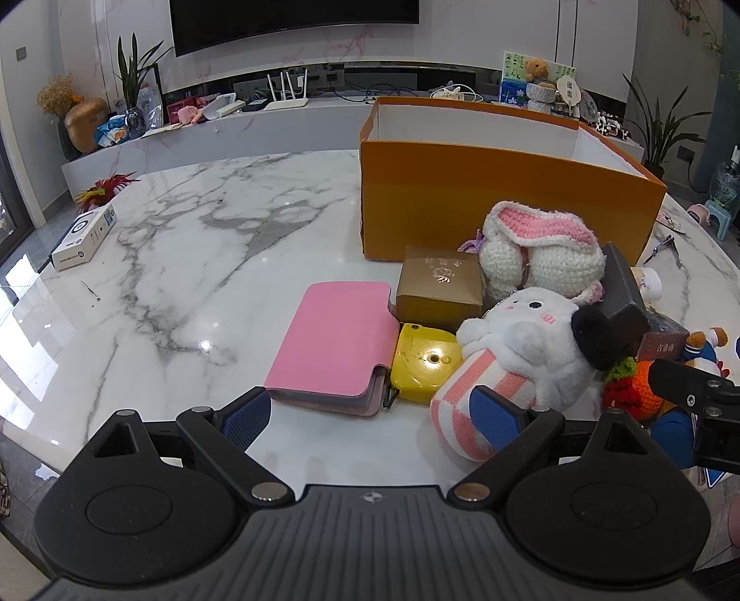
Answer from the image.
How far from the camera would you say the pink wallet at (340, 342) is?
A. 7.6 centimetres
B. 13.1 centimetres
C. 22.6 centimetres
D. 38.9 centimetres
C.
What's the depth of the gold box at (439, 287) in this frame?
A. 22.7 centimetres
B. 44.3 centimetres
A.
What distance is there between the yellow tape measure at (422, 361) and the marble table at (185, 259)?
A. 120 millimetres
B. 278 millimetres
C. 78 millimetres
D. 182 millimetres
B.
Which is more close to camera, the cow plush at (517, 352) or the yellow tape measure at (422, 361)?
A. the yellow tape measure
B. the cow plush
B.
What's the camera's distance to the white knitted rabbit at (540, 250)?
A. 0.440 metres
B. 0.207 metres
B.
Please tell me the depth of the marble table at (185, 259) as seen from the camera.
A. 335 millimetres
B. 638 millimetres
A.
